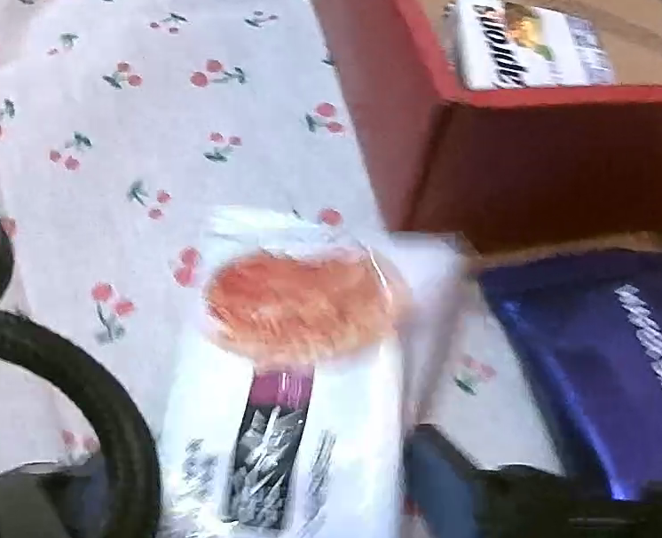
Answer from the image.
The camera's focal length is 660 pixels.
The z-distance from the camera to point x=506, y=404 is 17.1cm.
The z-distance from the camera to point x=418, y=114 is 14.4cm.
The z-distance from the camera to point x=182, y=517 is 13.1cm.
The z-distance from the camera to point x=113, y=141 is 19.8cm.
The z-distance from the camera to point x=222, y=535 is 12.9cm.
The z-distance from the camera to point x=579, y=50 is 21.6cm.
